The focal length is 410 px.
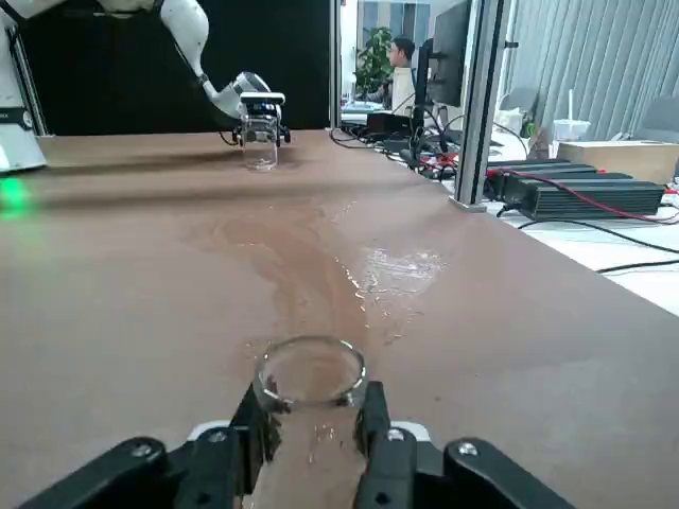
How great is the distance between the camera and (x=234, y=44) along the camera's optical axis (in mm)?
1594

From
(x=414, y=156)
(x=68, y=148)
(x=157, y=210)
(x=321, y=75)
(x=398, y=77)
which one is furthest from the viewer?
(x=398, y=77)

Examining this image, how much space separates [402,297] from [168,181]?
69.2cm

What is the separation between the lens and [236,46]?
1597mm

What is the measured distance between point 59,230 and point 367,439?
69.8 cm

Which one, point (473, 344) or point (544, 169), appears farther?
point (544, 169)

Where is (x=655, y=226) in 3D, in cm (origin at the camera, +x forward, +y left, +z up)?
(69.8, -53.8, 5.1)

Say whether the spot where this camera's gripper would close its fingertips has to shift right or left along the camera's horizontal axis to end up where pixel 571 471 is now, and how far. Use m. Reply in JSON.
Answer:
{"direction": "right", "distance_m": 0.154}

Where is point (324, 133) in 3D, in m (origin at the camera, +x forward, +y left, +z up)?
(1.722, 0.070, 0.516)

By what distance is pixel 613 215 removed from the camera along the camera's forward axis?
2.405 ft

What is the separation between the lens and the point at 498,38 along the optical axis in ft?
2.123

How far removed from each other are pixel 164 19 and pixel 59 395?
966 mm

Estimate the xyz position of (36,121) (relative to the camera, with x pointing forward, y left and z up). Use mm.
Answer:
(1537, 1147, 509)

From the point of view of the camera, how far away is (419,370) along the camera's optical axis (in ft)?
1.138

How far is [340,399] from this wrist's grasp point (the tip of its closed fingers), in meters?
0.032

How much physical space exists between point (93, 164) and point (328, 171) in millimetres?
639

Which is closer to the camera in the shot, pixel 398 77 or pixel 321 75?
pixel 321 75

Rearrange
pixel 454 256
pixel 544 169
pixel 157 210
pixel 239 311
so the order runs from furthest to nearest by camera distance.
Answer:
pixel 544 169 → pixel 157 210 → pixel 454 256 → pixel 239 311

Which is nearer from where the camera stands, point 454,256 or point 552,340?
point 552,340

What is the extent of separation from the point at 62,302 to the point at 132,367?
0.536 ft

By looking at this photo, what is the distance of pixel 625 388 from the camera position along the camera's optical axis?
0.328 metres

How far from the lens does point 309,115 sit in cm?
178.7

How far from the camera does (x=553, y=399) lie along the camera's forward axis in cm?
31.7

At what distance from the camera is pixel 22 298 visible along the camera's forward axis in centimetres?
45.0

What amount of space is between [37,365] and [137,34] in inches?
61.48

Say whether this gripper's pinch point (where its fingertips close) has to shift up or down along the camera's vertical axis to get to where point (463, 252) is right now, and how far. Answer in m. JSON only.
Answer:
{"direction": "up", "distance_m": 0.059}

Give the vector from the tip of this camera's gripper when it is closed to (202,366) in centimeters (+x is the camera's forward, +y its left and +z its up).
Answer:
(19.3, 11.0, -3.9)
